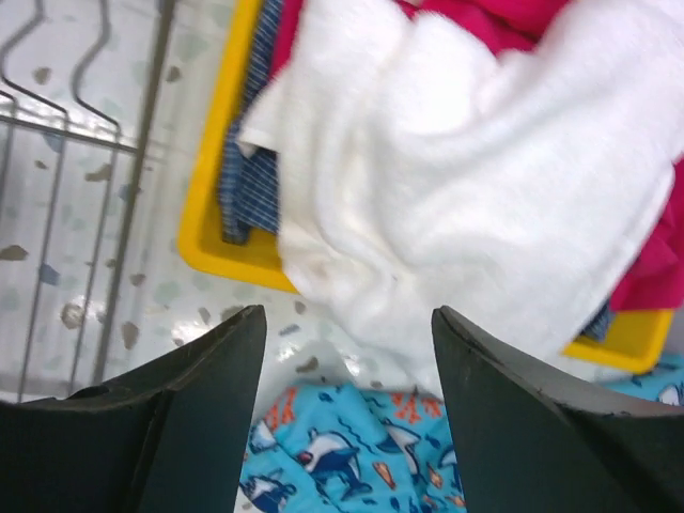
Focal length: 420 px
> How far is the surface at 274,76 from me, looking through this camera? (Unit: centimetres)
It's 24.9 cm away.
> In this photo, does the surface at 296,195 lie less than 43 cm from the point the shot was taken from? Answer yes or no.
yes
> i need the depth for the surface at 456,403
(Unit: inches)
4.5 in.
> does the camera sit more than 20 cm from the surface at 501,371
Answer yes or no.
no
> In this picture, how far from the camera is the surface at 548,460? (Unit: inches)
2.4 in or so.
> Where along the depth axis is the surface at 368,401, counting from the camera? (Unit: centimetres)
I'd say 34.5 cm.
